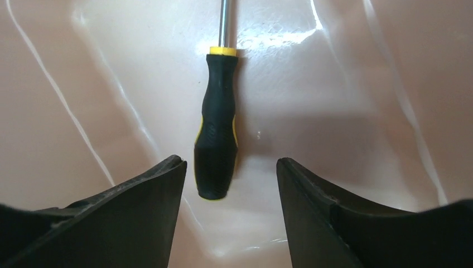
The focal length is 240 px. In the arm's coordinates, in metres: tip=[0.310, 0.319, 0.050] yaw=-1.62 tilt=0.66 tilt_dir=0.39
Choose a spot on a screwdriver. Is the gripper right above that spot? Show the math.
Screwdriver: at (217, 122)
Going straight down, the gripper lands at: (238, 153)
Offset right in the image ≈ -0.012 m
Offset up in the image ≈ 0.023 m
Image right, in the arm's axes = (cos(yaw), sin(yaw)) = (cos(-1.62), sin(-1.62)) = (-0.049, -0.999)
Image up, in the arm's axes = (-sin(yaw), cos(yaw)) = (0.999, -0.049)
Move = offset right × image right + offset up × image up = -0.012 × (-0.049, -0.999) + 0.023 × (0.999, -0.049) = (0.024, 0.011) m
Target = tip + move = (0.310, 0.319) + (0.024, 0.011) = (0.334, 0.330) m
Distance to move = √(0.024² + 0.011²) = 0.026 m
Lined up (within 0.02 m)? 0.026 ≥ 0.02, so no
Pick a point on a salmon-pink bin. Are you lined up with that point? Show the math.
Salmon-pink bin: at (346, 101)
Going straight down, the gripper lands at: (238, 153)
Offset right in the image ≈ 0.064 m
Offset up in the image ≈ 0.038 m
Image right, in the arm's axes = (cos(yaw), sin(yaw)) = (cos(-1.62), sin(-1.62)) = (-0.049, -0.999)
Image up, in the arm's axes = (-sin(yaw), cos(yaw)) = (0.999, -0.049)
Move = offset right × image right + offset up × image up = 0.064 × (-0.049, -0.999) + 0.038 × (0.999, -0.049) = (0.035, -0.066) m
Target = tip + move = (0.310, 0.319) + (0.035, -0.066) = (0.345, 0.253) m
Distance to move = √(0.035² + (-0.066)²) = 0.075 m
Lined up (within 0.02 m)? 0.075 ≥ 0.02, so no
